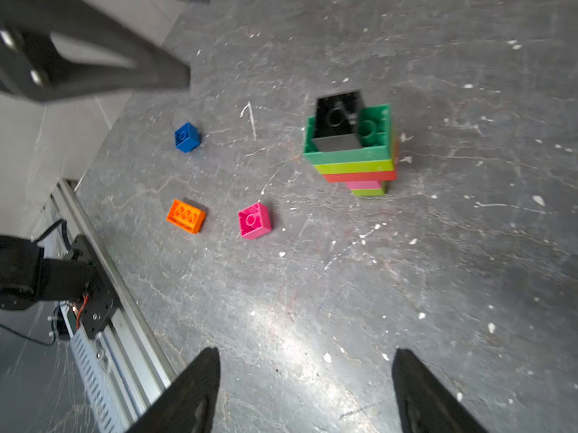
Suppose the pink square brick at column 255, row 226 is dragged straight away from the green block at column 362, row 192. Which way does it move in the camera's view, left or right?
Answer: left
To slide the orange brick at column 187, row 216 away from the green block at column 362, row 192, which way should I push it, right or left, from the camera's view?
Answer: left
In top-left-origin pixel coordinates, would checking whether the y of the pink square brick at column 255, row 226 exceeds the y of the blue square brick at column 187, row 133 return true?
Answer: yes
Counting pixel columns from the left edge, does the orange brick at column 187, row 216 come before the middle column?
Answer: yes
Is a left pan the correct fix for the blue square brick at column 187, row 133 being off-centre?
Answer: yes
